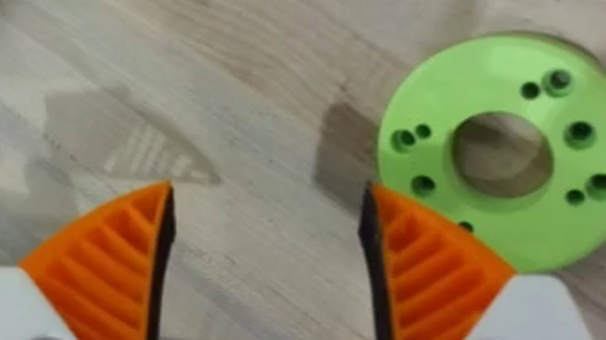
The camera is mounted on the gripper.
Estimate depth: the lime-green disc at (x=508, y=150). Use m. 0.26 metres
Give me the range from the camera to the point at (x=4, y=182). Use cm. 37 centimetres
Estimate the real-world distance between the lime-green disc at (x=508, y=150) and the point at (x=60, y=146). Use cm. 22 centimetres
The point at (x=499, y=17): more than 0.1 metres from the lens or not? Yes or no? yes
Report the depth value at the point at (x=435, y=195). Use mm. 264 millimetres
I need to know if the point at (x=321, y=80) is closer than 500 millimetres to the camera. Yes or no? yes
